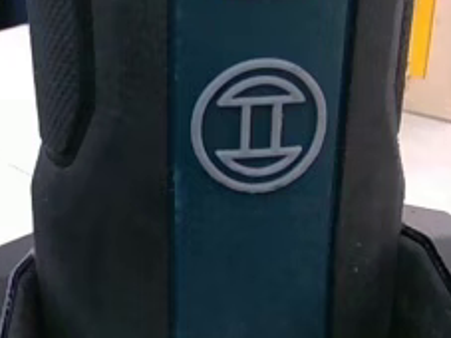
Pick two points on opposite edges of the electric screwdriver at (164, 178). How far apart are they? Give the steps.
Physical size ≈ 3.5 cm
Edges: (34, 178), (402, 178)
Apparent size = 402 − 34 = 368 px
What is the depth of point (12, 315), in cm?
7.8
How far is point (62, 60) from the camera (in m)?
0.07
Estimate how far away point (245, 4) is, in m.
0.06
